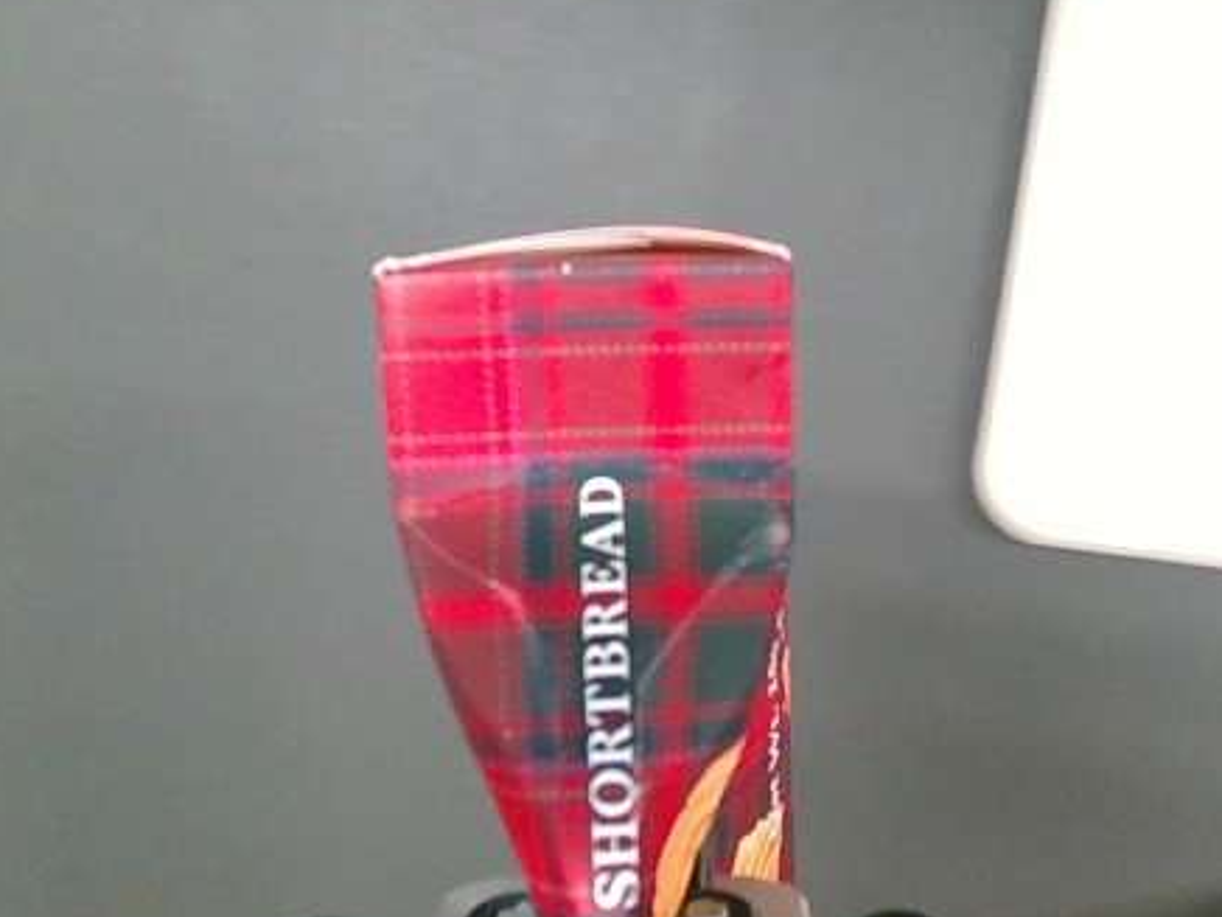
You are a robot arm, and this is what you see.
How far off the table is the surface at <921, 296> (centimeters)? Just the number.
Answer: 0
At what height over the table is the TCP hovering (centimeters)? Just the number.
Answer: 32
